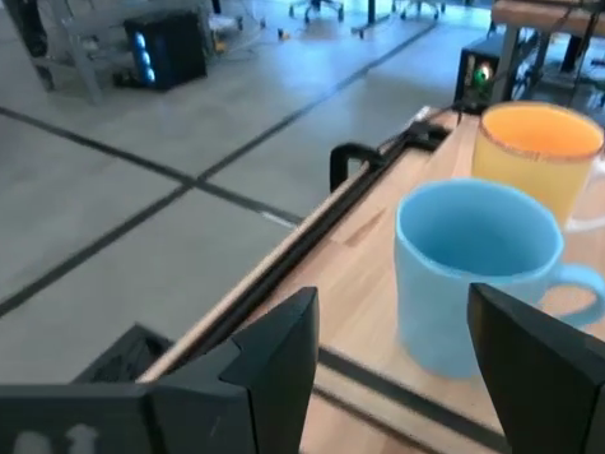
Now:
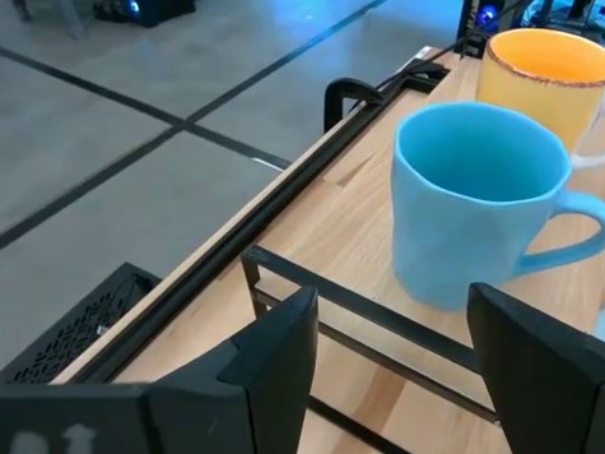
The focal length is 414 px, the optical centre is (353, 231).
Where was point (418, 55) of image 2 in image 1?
[418, 115]
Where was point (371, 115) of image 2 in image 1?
[375, 175]
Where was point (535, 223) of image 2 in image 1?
[533, 296]
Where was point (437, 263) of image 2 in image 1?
[441, 336]
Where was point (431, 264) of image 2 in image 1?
[435, 337]
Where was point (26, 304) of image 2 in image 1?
[34, 365]
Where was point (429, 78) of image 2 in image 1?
[430, 139]
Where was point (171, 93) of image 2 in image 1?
[182, 153]
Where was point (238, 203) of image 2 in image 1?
[247, 258]
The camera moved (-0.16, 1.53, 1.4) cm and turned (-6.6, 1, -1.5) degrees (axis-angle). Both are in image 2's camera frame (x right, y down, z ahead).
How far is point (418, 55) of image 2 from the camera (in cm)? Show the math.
Match in image 1: (418, 115)
Lens distortion: small
Without the rotation = (418, 115) rotated by (6.6, -1, 1.5) degrees = (417, 64)
Disparity in y = 64 − 55 = 9 px, too small to triangulate
Estimated depth ≈ 82.7 cm
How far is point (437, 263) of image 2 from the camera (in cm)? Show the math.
Match in image 1: (441, 336)
Lens distortion: small
Without the rotation = (441, 336) rotated by (6.6, -1, 1.5) degrees = (430, 288)
Disparity in y = 288 − 263 = 25 px
Pixels from centre = 288 − 231 = 57 px
Depth = (focal length × move down − pixels from centre × move ahead) ÷ disparity = (414 × 1.53 − 57 × 1.4) ÷ 25 = (633.42 − 79.8) ÷ 25 = 553.62 ÷ 25 = 22.1 cm
